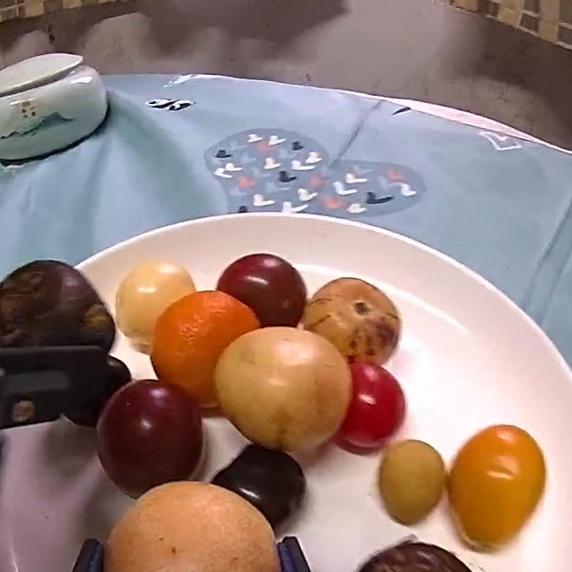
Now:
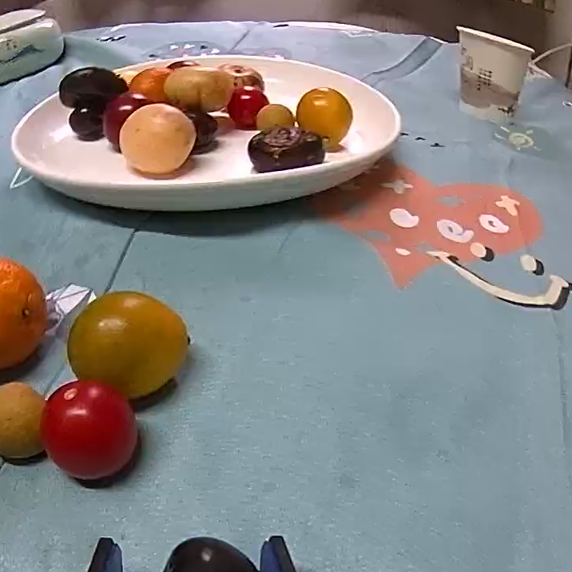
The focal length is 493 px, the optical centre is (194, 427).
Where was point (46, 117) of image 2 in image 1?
hidden
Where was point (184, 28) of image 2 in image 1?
[270, 96]
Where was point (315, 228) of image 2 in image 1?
out of view
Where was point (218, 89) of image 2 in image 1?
[321, 413]
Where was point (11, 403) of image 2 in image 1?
out of view
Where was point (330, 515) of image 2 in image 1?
out of view
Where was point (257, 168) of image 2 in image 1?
out of view
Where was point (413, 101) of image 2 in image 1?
out of view
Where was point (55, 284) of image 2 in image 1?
out of view
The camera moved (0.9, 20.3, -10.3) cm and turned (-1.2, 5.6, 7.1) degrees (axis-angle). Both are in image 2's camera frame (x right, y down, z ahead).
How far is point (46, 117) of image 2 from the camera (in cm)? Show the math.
In image 1: hidden, so can't triangulate
Estimated depth ≈ 29.8 cm
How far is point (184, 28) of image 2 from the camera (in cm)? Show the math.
In image 1: (270, 96)
Lens distortion: too large to triangulate
Estimated depth ≈ 50.7 cm
